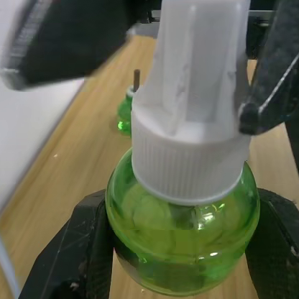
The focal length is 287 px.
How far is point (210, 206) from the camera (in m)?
0.064
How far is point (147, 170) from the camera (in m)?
0.061
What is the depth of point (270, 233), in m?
0.071
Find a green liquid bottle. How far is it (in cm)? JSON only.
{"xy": [182, 230], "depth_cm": 6.5}
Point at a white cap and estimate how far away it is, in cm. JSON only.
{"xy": [190, 108], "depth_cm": 5.2}
